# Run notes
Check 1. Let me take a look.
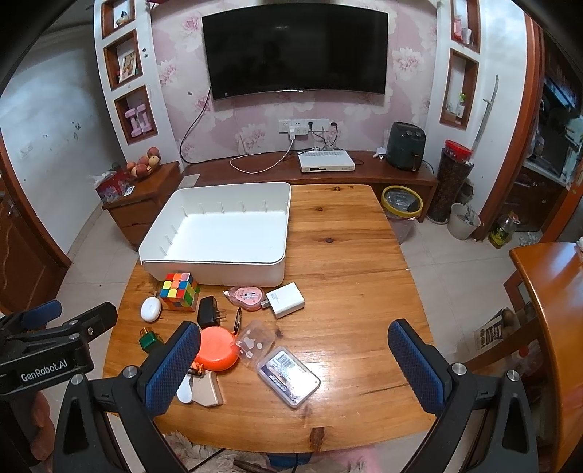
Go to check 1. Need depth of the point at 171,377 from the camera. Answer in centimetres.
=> 7.4
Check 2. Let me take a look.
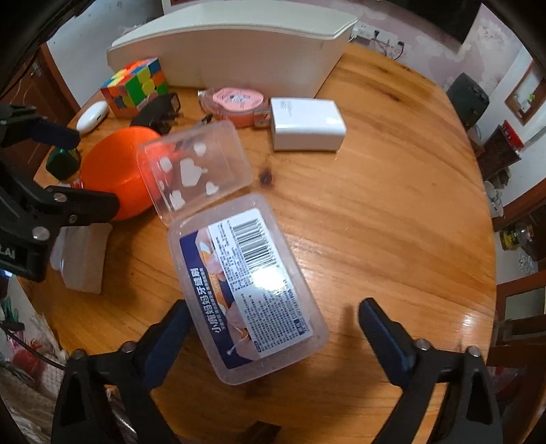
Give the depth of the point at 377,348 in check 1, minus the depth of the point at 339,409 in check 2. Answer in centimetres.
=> 23.7
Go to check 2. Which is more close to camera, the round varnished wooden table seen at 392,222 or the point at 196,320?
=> point at 196,320
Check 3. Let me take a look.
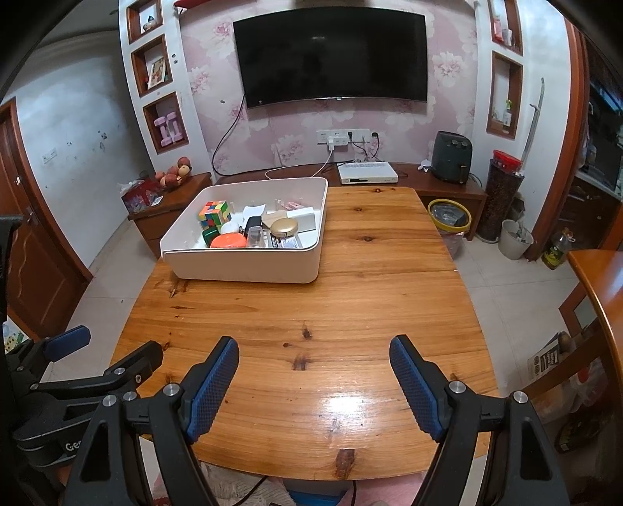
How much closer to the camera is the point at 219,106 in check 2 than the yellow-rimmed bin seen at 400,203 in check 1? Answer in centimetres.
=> 106.6
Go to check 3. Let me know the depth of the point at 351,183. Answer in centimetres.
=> 121.6
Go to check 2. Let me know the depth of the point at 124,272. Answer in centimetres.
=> 12.2
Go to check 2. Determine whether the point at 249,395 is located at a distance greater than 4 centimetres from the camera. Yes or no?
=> Yes
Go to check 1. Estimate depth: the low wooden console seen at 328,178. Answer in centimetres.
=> 120.2
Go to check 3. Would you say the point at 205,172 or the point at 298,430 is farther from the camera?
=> point at 205,172
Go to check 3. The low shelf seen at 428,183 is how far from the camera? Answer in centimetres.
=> 121.4
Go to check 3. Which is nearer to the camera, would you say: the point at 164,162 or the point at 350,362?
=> point at 350,362
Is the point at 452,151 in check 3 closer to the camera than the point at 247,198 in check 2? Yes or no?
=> No
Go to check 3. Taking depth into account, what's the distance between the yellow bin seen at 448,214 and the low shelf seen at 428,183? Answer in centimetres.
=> 22.0
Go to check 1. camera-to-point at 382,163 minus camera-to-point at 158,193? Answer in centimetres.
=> 24.8
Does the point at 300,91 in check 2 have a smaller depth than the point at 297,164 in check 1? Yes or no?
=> Yes
